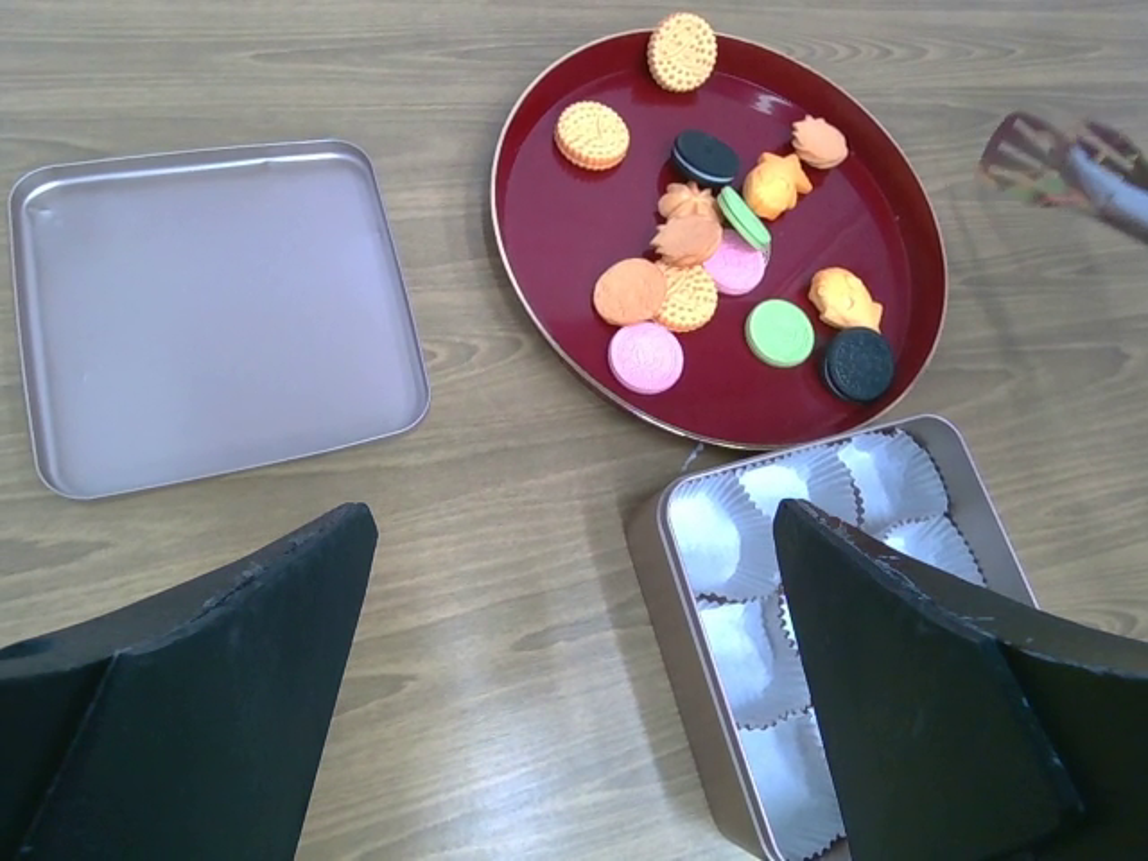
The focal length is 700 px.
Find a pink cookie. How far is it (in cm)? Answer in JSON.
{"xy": [648, 359], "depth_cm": 40.4}
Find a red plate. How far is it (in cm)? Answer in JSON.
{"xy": [567, 223], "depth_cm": 42.9}
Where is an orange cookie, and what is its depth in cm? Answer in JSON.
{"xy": [592, 135], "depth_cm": 44.1}
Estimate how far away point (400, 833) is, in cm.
31.5
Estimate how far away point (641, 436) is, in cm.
39.9
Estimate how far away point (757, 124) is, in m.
0.489
